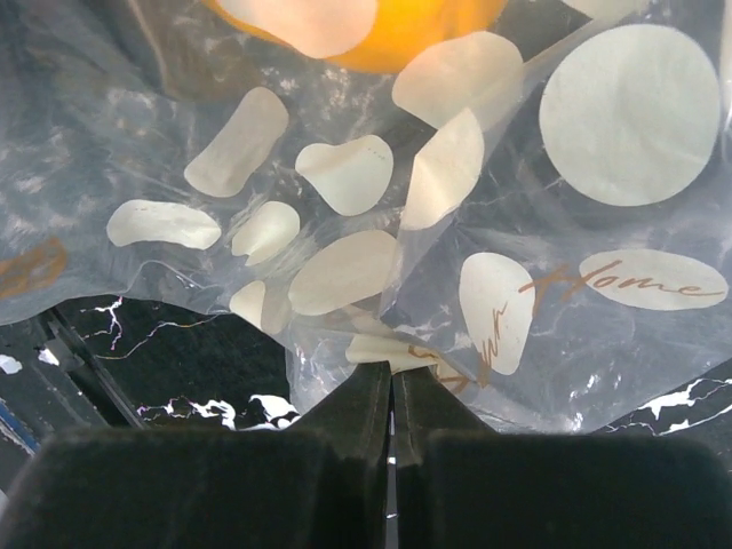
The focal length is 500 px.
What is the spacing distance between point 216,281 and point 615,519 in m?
0.175

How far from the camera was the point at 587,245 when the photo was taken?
0.468 ft

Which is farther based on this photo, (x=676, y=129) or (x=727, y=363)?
(x=727, y=363)

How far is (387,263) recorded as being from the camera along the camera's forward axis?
4.68 inches

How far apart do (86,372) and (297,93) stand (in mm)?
192

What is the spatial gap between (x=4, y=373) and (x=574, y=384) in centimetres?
29.3

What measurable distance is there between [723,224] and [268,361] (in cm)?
17.7

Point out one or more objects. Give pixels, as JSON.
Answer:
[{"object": "bag", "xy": [599, 229]}]

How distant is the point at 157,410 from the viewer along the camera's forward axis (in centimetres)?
25.6

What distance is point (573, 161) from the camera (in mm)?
111

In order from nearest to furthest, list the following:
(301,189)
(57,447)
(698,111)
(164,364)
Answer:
(57,447)
(698,111)
(301,189)
(164,364)

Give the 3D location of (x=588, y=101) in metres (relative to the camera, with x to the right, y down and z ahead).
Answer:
(0.049, -0.038, 0.105)

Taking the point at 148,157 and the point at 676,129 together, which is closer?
the point at 676,129

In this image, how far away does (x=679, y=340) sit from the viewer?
0.522 feet

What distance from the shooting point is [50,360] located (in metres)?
0.266

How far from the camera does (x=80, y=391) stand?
0.889 ft

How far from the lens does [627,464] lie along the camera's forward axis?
0.032 m

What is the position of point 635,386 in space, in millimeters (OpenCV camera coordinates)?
(99, 41, 175)
